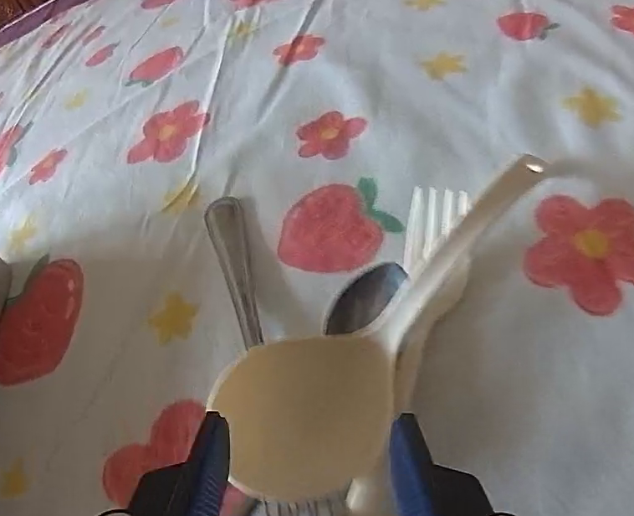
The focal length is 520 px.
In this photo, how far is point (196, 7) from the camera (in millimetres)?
415

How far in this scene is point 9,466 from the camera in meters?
0.20

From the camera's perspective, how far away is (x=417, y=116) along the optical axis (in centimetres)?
24.6

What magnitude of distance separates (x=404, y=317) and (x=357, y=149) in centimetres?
10.5

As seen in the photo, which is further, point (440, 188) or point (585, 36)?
point (585, 36)

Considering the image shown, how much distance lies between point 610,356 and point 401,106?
0.520 feet

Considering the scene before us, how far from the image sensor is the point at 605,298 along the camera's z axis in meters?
0.17

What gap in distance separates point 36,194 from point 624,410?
0.36 metres

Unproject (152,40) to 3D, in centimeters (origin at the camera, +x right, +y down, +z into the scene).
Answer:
(-13.9, -18.9, 40.1)

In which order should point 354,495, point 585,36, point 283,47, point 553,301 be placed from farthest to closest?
1. point 283,47
2. point 585,36
3. point 553,301
4. point 354,495

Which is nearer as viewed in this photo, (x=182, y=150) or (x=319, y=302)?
(x=319, y=302)

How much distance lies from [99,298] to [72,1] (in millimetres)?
1088

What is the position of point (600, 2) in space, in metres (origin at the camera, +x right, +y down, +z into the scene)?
(0.182, -0.168, 0.267)

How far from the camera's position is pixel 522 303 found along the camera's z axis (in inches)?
6.89

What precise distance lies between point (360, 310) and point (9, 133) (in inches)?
15.64

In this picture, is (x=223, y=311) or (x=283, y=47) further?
(x=283, y=47)

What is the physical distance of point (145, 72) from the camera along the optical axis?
0.37m

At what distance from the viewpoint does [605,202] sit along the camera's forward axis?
188 mm

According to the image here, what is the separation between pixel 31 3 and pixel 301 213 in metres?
1.41

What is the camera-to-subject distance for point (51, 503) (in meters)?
0.18

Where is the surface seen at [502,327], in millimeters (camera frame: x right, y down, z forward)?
(65, 24, 172)

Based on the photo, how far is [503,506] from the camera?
0.14 m

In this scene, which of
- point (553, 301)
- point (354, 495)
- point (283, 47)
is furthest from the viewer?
point (283, 47)
